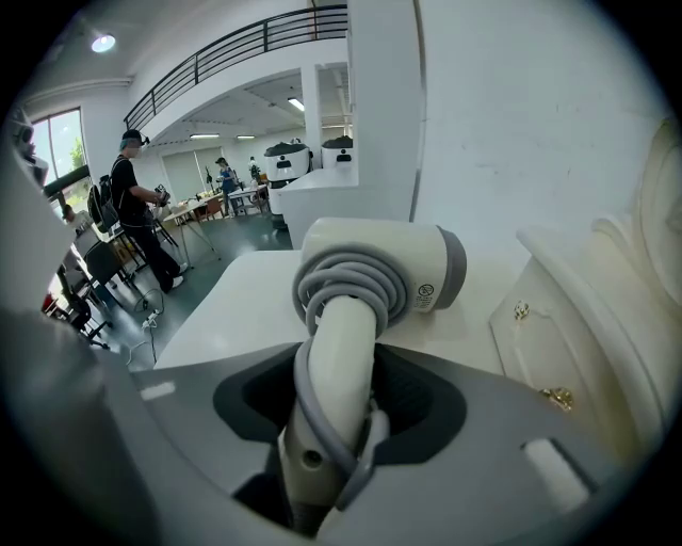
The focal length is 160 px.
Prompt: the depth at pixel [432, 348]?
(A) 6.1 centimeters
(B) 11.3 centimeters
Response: (B)

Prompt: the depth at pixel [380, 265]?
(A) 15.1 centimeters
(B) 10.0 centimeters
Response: (B)

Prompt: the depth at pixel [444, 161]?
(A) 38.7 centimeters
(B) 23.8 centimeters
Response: (A)

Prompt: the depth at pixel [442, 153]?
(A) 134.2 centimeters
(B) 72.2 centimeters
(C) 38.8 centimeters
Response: (C)

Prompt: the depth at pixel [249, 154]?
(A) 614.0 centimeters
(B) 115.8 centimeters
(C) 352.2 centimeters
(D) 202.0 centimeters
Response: (C)

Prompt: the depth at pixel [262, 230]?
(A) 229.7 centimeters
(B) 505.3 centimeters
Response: (A)

